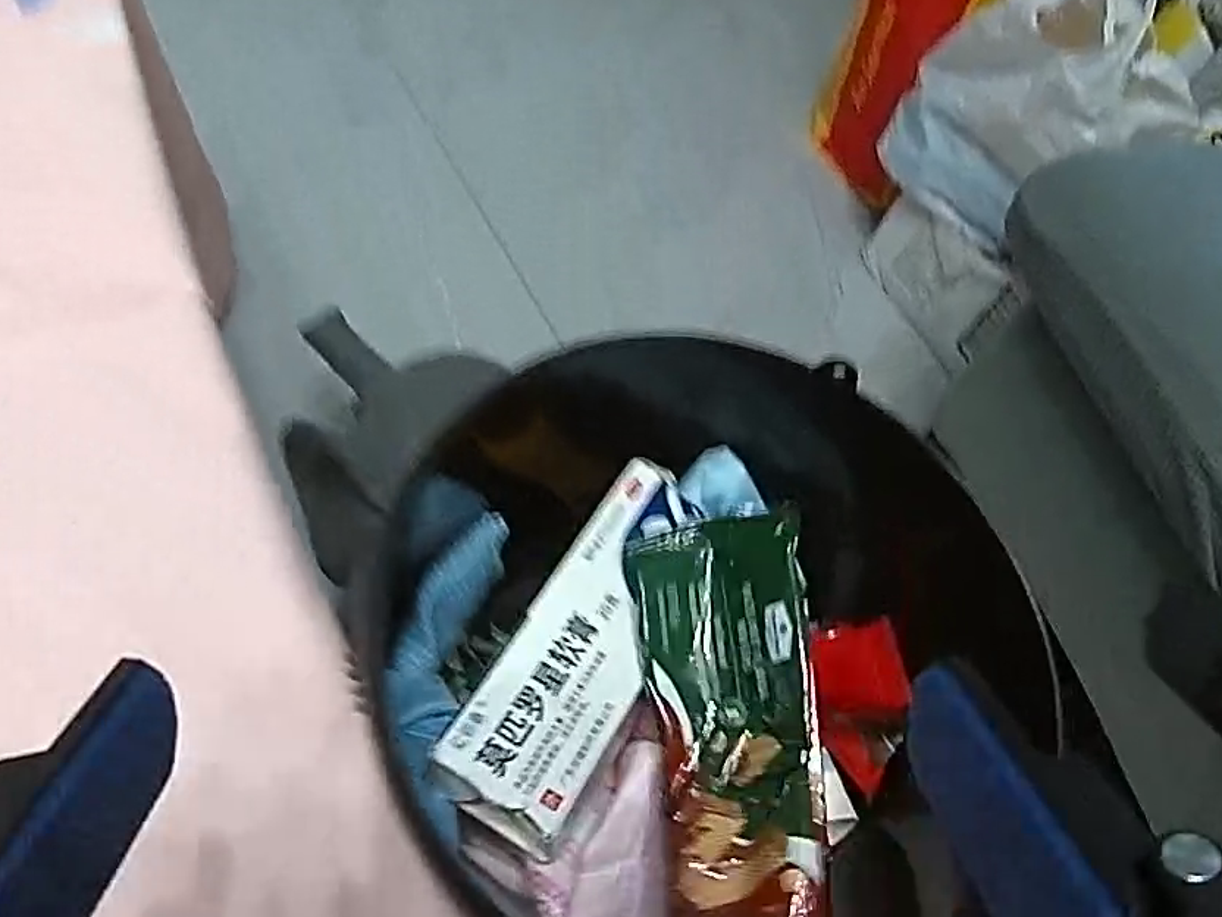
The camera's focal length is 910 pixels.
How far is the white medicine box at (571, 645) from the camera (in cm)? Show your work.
Physical size ≈ 4.0 cm
Endpoints: (526, 616), (641, 692)
Apparent size = sqrt((641 - 526)^2 + (692 - 616)^2) = 138 px
Depth = focal length * physical size / apparent size = 910 * 4.0 / 138 = 26.4 cm
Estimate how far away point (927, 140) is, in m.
0.881
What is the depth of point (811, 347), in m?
0.926
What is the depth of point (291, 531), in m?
0.226
